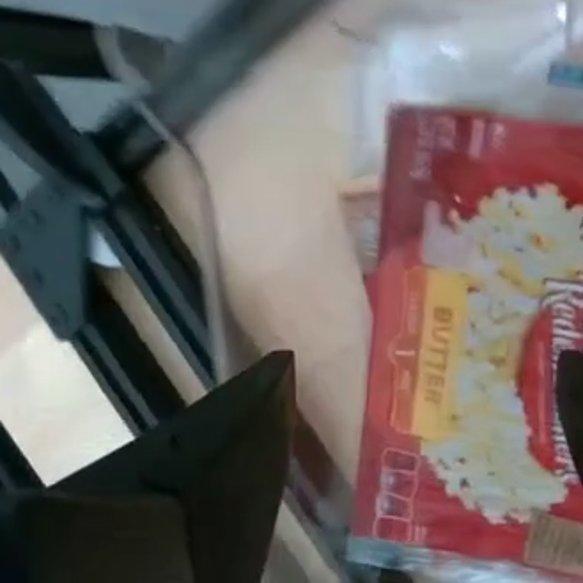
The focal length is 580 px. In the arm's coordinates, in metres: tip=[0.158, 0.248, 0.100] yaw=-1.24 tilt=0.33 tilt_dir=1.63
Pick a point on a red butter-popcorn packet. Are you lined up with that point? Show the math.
Red butter-popcorn packet: at (562, 316)
Where the gripper would land: (481, 272)
Error right in the picture ≈ 0.026 m
Error up in the picture ≈ -0.012 m
Picture right, in the arm's axes = (cos(yaw), sin(yaw)) = (cos(-1.24), sin(-1.24)) = (0.325, -0.946)
Picture up, in the arm's axes = (-sin(yaw), cos(yaw)) = (0.946, 0.325)
Move = error right × picture right + error up × picture up = 0.026 × (0.325, -0.946) + (-0.012) × (0.946, 0.325) = (-0.003, -0.028) m
New position = tip + move = (0.158, 0.248) + (-0.003, -0.028) = (0.155, 0.220) m
Length of the move = √((-0.003)² + (-0.028)²) = 0.028 m
Lined up (within 0.02 m)? 0.028 ≥ 0.02, so no
